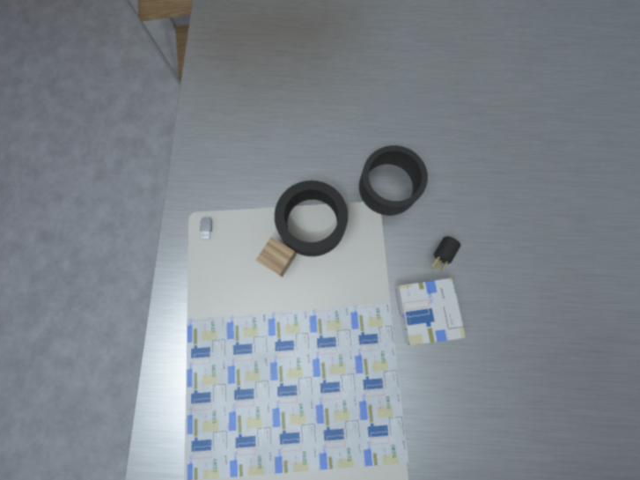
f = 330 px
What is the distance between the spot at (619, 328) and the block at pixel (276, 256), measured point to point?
~0.503 metres
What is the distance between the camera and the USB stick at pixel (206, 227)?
~0.494 metres
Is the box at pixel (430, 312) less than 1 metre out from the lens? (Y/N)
Y
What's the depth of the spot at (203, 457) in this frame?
~0.443 metres
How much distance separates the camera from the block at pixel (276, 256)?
~0.453 metres
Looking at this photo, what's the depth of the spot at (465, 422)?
~0.453 metres
